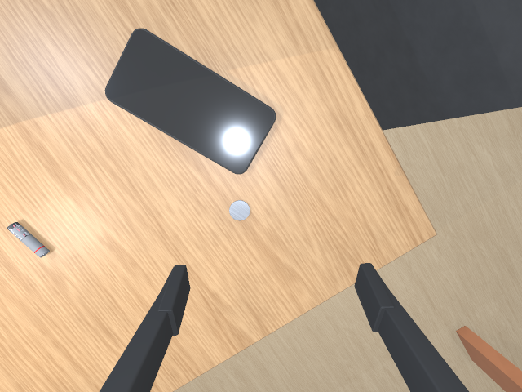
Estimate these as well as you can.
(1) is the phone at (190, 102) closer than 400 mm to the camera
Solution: yes
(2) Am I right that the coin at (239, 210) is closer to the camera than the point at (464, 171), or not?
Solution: yes
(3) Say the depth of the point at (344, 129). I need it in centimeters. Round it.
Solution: 28 cm
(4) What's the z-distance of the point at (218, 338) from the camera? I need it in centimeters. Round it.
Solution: 32 cm
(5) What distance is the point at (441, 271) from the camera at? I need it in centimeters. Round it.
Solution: 118 cm
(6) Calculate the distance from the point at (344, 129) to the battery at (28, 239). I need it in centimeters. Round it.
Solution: 35 cm
